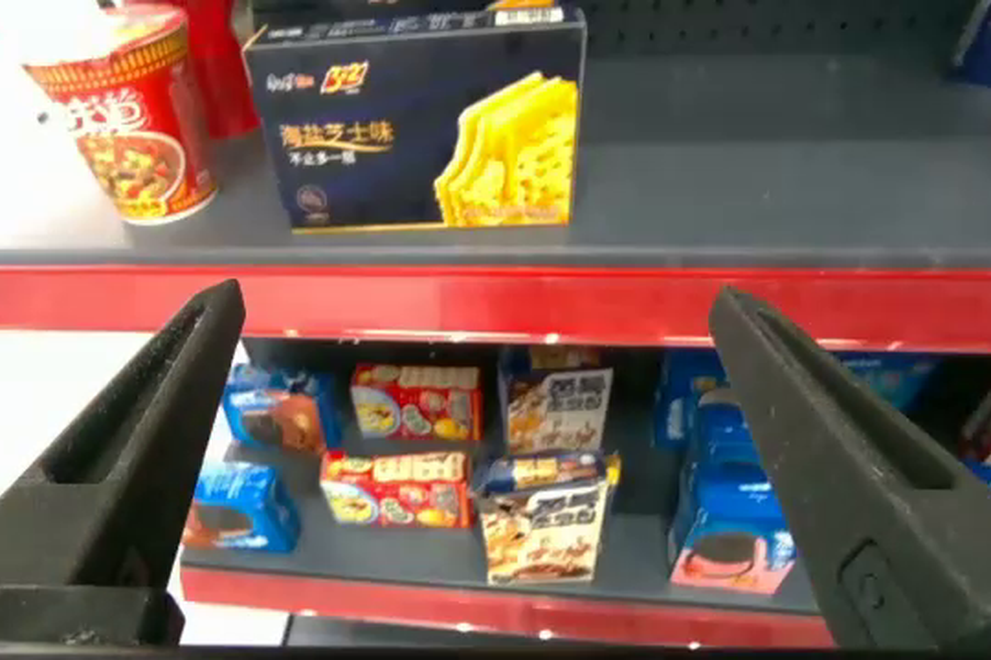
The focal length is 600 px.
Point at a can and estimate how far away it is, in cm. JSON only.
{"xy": [122, 90], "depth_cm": 31.8}
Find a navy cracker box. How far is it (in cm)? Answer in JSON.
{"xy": [419, 107], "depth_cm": 29.1}
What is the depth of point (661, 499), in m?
0.641
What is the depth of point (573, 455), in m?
0.518
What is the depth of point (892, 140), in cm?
37.0
